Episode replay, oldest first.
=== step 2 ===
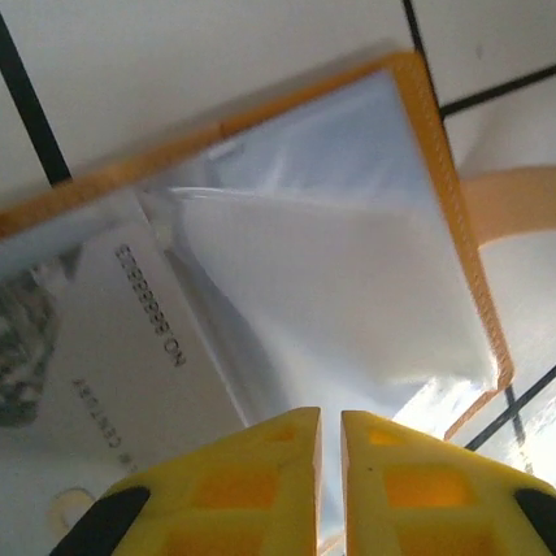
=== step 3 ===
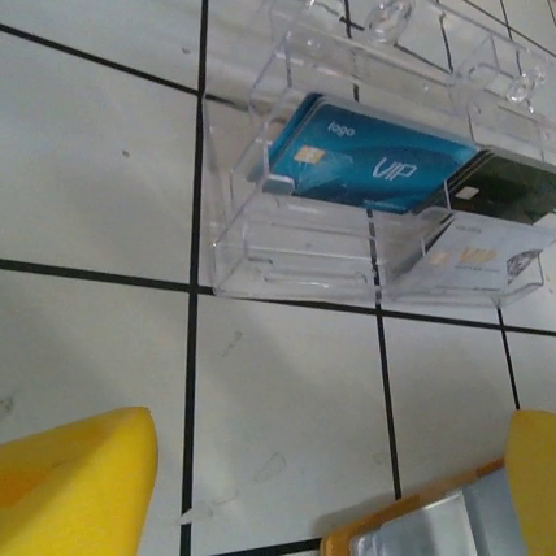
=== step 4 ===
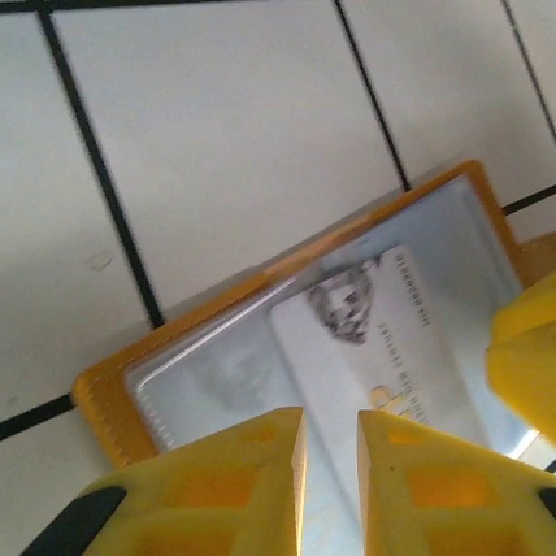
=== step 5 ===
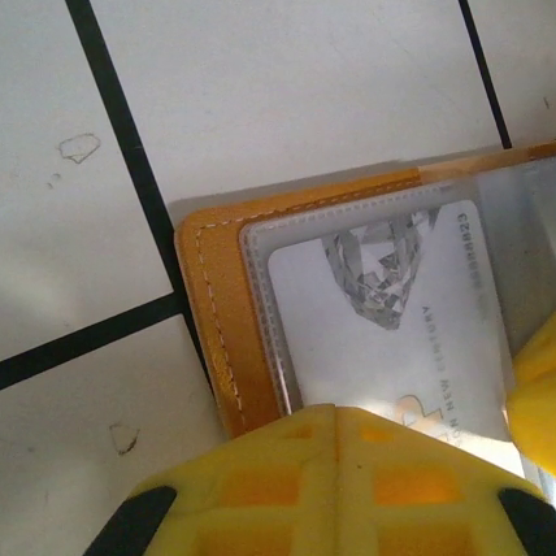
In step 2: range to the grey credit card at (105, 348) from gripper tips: 4 centimeters
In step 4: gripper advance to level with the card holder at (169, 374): 3 centimeters
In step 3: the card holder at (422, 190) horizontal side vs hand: right
